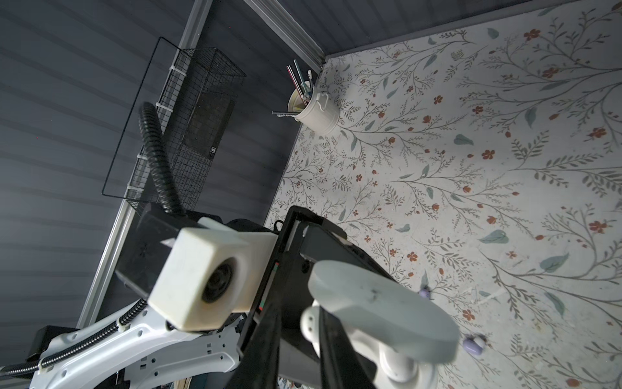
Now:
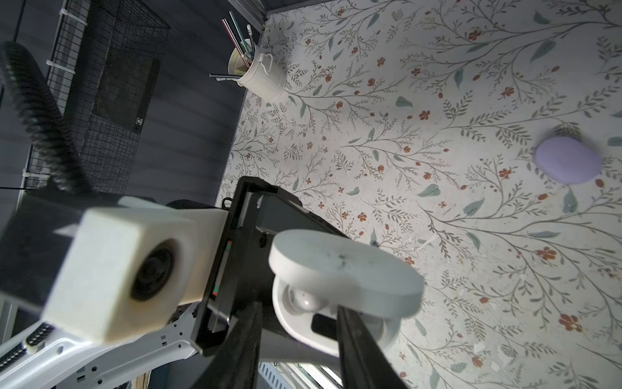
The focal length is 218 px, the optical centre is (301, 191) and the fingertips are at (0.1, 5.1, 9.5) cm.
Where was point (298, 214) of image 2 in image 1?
[339, 247]
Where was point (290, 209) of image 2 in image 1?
[332, 241]
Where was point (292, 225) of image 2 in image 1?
[331, 256]
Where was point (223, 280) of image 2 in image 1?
[268, 297]
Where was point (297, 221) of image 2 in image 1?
[337, 253]
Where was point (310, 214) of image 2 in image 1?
[353, 247]
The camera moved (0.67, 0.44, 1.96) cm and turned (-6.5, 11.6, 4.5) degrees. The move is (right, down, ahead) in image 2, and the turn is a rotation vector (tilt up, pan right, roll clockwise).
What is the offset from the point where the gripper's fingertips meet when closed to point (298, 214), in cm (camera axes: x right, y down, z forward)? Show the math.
Match in image 1: (339, 247)
Lens distortion: small, but non-square pixels can throw off triangulation
Depth by eye ~ 12.1 cm
Right of the camera = (x - centre x) * depth / focal length = (298 - 301) * 12.1 / 218 = -0.2 cm
Down from the camera = (y - centre y) * depth / focal length = (214 - 191) * 12.1 / 218 = 1.3 cm
Offset = (right, down, depth) - fingertips = (-0.2, 1.3, 12.1) - (0.1, 5.1, 9.5) = (-0.3, -3.8, 2.6) cm
Between the fingers? no
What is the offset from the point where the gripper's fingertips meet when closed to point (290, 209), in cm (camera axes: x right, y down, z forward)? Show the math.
Match in image 1: (332, 241)
Lens distortion: small
Corrected for the turn = (332, 241) rotated by (6.5, -11.6, -4.5) degrees = (290, 214)
Shift in y = 214 - 209 = 5 px, too small to triangulate
Depth by eye ~ 12.2 cm
Right of the camera = (x - centre x) * depth / focal length = (290 - 301) * 12.2 / 218 = -0.6 cm
Down from the camera = (y - centre y) * depth / focal length = (209 - 191) * 12.2 / 218 = 1.0 cm
Offset = (right, down, depth) - fingertips = (-0.6, 1.0, 12.2) - (0.1, 5.1, 9.5) = (-0.7, -4.1, 2.7) cm
Between the fingers? no
